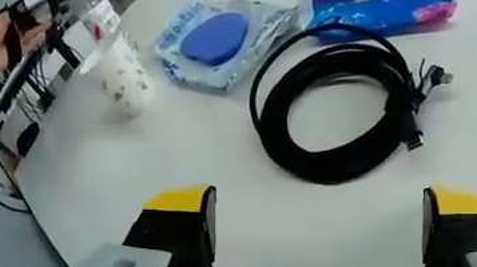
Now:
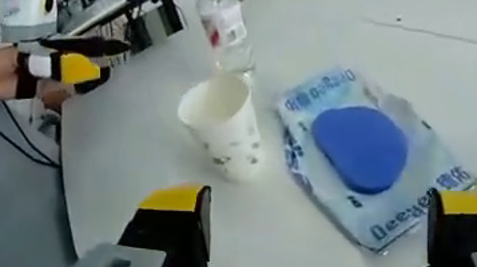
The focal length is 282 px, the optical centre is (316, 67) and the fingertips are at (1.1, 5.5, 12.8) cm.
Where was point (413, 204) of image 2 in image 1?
[251, 45]
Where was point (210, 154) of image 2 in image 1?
[110, 92]
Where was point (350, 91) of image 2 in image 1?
[202, 15]
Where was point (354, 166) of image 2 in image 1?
[212, 51]
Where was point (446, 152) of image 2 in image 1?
[272, 7]
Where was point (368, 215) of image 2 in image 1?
[225, 70]
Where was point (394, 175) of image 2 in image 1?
[240, 41]
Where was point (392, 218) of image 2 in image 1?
[240, 61]
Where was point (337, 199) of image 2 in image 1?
[203, 75]
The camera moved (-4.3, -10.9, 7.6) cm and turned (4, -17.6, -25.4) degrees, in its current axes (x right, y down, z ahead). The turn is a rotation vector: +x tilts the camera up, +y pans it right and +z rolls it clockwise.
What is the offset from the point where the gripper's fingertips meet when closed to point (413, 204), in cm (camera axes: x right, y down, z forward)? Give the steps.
Same point in image 1: (251, 45)
Lens distortion: too large to triangulate
Depth by eye ≈ 18.0 cm
Right of the camera ≈ 7.1 cm
Down from the camera ≈ 10.1 cm
From the fingertips = (right, down, depth) − fingertips = (7.1, 10.1, 18.0) − (1.1, 5.5, 12.8) = (6.0, 4.6, 5.2) cm
Between the fingers? no
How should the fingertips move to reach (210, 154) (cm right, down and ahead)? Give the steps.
Same point in image 1: (110, 92)
Lens distortion: too large to triangulate
Depth by eye ≈ 21.9 cm
Right of the camera ≈ -9.0 cm
Down from the camera ≈ 7.4 cm
From the fingertips = (right, down, depth) − fingertips = (-9.0, 7.4, 21.9) − (1.1, 5.5, 12.8) = (-10.1, 1.9, 9.1) cm
Between the fingers? no
